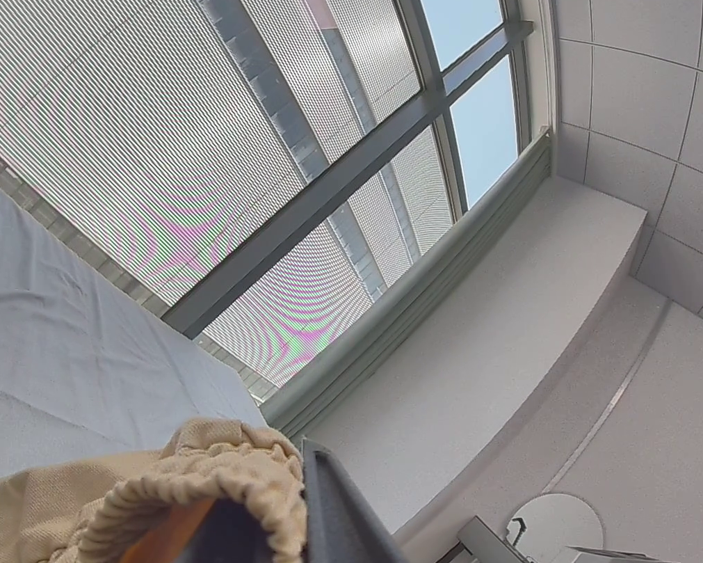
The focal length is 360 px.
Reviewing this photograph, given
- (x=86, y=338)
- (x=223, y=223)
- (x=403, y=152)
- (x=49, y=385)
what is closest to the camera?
(x=49, y=385)

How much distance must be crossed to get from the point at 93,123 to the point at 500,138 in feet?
7.805

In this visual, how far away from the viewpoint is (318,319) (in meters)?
1.859

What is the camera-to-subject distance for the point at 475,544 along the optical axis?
1745 mm

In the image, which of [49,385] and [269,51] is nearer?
[49,385]

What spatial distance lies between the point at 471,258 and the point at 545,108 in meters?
1.187

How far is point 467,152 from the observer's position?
2107 mm

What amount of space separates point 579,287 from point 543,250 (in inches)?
13.80

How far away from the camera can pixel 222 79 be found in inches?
41.32

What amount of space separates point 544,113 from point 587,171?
53.3 cm

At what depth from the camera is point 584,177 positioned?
2.455 m

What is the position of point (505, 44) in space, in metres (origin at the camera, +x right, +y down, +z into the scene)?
(0.941, -1.323, 1.786)

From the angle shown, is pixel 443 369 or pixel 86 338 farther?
pixel 443 369

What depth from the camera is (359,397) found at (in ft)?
6.883

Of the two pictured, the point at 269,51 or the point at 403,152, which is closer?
the point at 269,51

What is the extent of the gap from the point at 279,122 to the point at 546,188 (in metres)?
2.212

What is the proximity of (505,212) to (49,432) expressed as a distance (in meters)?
2.560

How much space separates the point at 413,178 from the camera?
185.2 centimetres

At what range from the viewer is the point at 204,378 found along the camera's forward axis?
110.9cm

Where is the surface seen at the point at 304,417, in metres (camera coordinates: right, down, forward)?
(-0.240, 0.750, 1.921)

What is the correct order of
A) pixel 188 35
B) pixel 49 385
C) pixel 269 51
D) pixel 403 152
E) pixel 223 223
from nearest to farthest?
1. pixel 49 385
2. pixel 188 35
3. pixel 269 51
4. pixel 223 223
5. pixel 403 152

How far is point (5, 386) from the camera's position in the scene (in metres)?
0.329

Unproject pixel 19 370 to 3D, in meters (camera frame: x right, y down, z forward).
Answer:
(-0.466, 0.139, 0.373)
